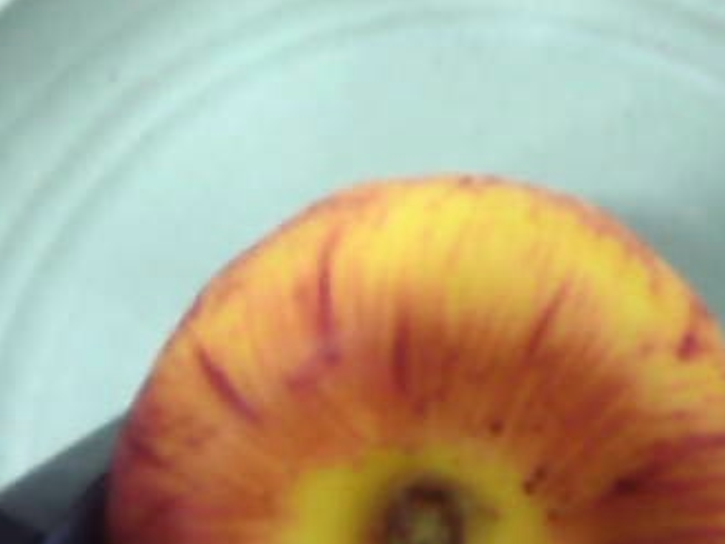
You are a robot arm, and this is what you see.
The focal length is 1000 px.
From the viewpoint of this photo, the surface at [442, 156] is 16.8 cm away.
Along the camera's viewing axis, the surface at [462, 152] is 16.7 cm out.
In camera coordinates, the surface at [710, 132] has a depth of 15.9 cm.
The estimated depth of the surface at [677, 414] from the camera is 8.9 cm.
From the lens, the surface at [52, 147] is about 17.4 cm away.
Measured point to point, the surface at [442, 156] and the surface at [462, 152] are 0.3 cm apart.
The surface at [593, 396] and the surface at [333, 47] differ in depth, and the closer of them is the surface at [593, 396].
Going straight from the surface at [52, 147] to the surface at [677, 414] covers 12.2 cm.
